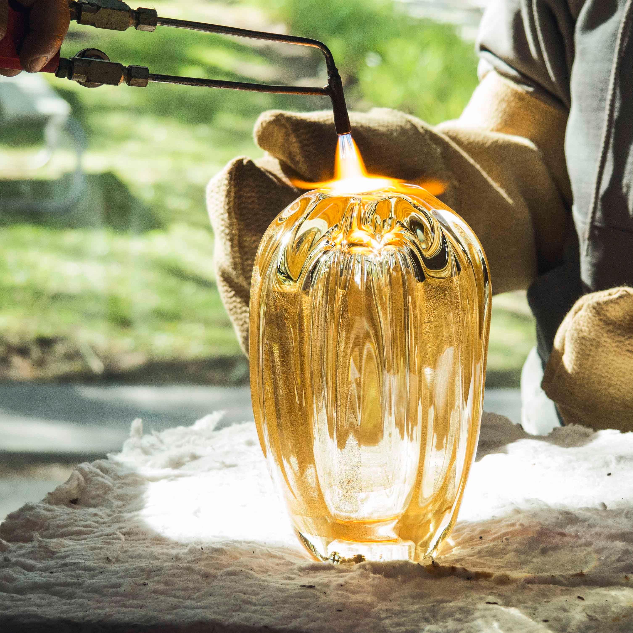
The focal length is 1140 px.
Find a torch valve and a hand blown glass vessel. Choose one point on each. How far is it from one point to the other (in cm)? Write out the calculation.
Torch valve: pixel (100, 70), depth ≈ 59.4 cm
Hand blown glass vessel: pixel (370, 365), depth ≈ 63.7 cm
Gap across the image ≈ 21.1 cm
Depth gap = 63.7 − 59.4 = 4.3 cm
Total distance = √(gap across the image² + depth gap²) = √(21.1² + 4.3²) = 21.5 cm
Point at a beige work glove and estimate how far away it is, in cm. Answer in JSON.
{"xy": [407, 148], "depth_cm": 83.3}
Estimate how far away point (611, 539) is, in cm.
64.1
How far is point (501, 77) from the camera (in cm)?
95.5
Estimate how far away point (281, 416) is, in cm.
64.7
